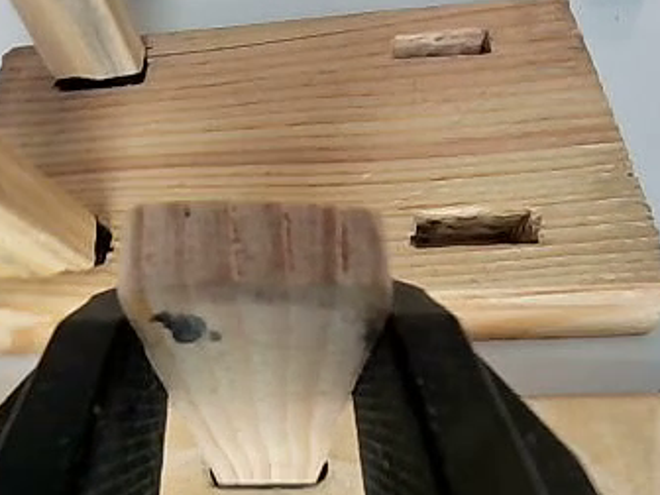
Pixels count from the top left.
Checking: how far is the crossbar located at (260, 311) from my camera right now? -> 7.0 centimetres.
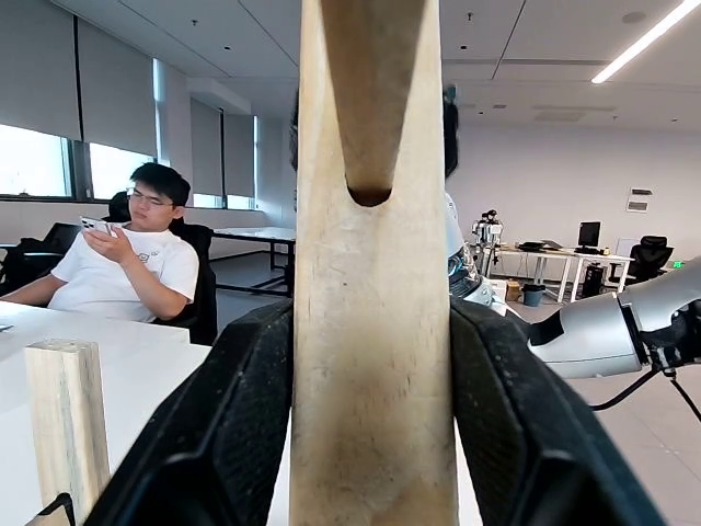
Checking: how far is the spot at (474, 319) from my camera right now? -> 7.5 centimetres.
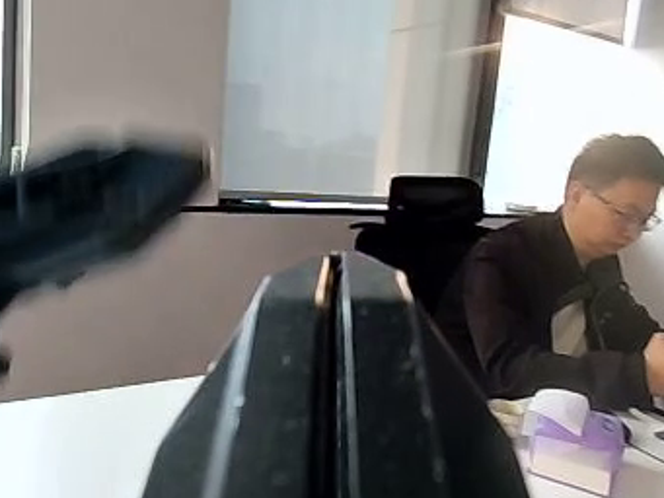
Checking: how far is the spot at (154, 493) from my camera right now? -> 6.5 centimetres.
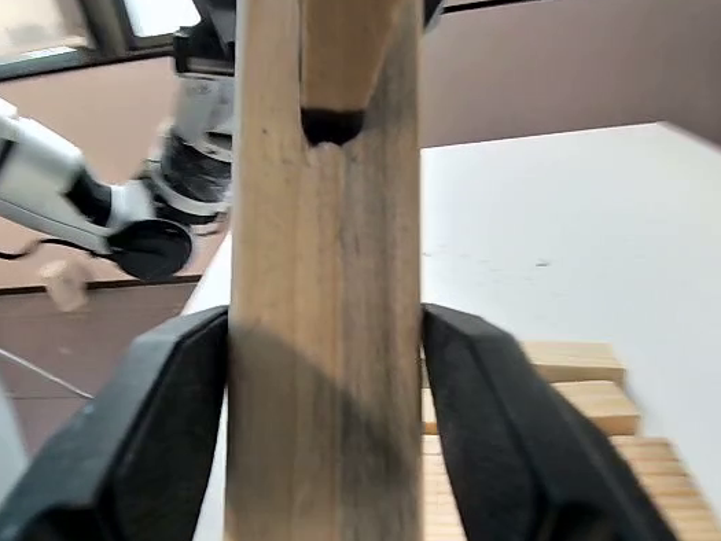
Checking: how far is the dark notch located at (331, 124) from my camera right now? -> 9.1 centimetres.
